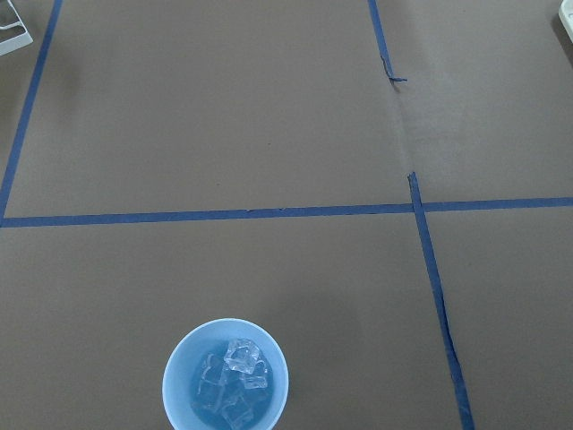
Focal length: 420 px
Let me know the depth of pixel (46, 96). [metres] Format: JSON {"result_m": 0.456}
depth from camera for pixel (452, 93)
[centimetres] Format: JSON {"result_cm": 47.4}
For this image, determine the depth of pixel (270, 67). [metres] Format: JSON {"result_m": 0.484}
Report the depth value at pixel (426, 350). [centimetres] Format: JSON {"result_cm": 34.7}
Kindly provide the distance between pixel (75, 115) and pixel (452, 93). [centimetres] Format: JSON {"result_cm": 41.7}
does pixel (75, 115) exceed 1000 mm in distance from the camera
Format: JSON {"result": false}
